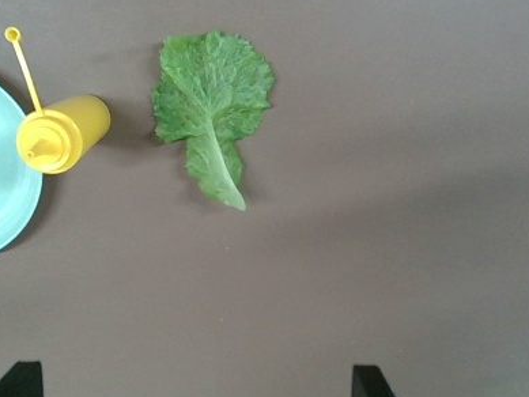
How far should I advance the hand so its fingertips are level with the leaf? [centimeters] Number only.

35.2

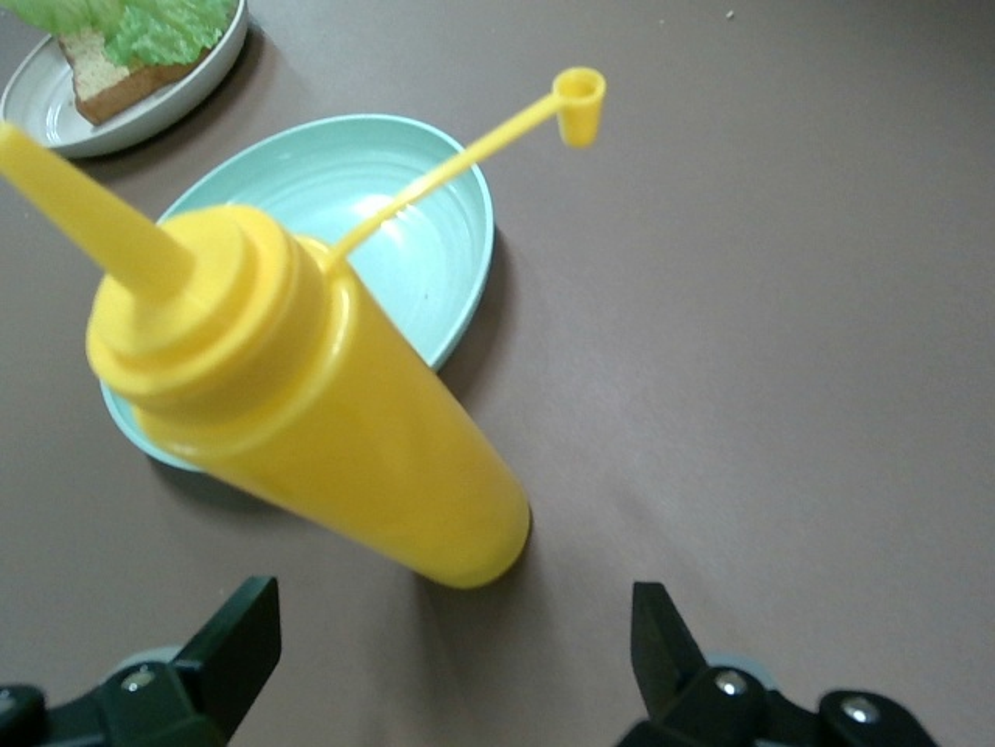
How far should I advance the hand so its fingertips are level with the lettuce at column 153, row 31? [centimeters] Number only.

27.7

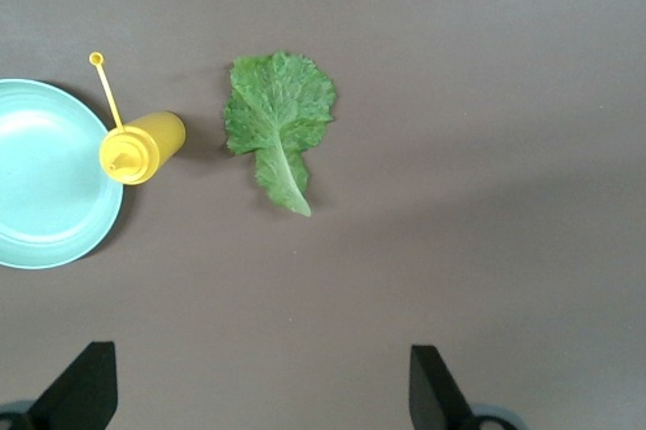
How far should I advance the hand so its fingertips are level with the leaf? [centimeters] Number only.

36.4

